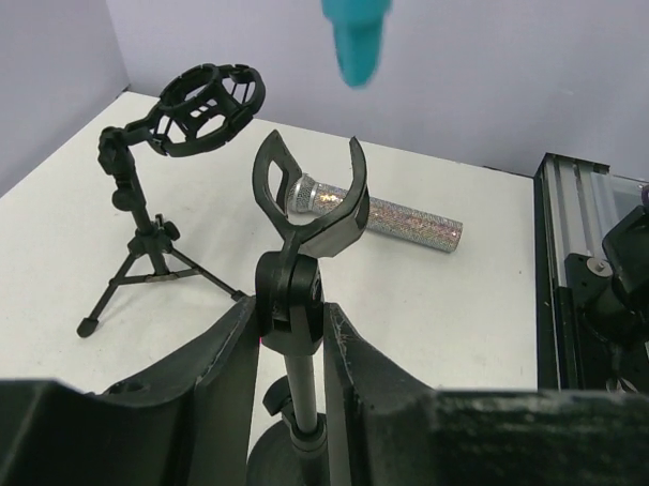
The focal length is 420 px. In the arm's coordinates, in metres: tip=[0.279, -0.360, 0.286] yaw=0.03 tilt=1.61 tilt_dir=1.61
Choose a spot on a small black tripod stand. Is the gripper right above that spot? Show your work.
Small black tripod stand: at (197, 96)
Spot straight below the gripper: (289, 310)
Error right in the picture ≈ -0.075 m
Error up in the picture ≈ 0.201 m
Picture right, in the arm's axes = (cos(yaw), sin(yaw)) = (cos(0.03), sin(0.03)) = (1.000, 0.030)
Picture up, in the arm's axes = (-sin(yaw), cos(yaw)) = (-0.030, 1.000)
Move = error right · picture right + error up · picture up = -0.075 · (1.000, 0.030) + 0.201 · (-0.030, 1.000) = (-0.081, 0.199) m
Goal = tip + move = (0.279, -0.360) + (-0.081, 0.199) = (0.198, -0.161) m
Length of the move = √((-0.081)² + 0.199²) = 0.215 m
Lined up (within 0.02 m)? 0.215 ≥ 0.02, so no
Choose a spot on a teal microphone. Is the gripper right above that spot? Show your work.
Teal microphone: at (357, 20)
Spot straight below the gripper: (289, 310)
Error right in the picture ≈ 0.024 m
Error up in the picture ≈ 0.105 m
Picture right, in the arm's axes = (cos(yaw), sin(yaw)) = (cos(0.03), sin(0.03)) = (1.000, 0.030)
Picture up, in the arm's axes = (-sin(yaw), cos(yaw)) = (-0.030, 1.000)
Move = error right · picture right + error up · picture up = 0.024 · (1.000, 0.030) + 0.105 · (-0.030, 1.000) = (0.021, 0.106) m
Goal = tip + move = (0.279, -0.360) + (0.021, 0.106) = (0.300, -0.254) m
Length of the move = √(0.021² + 0.106²) = 0.108 m
Lined up (within 0.02 m)? 0.108 ≥ 0.02, so no
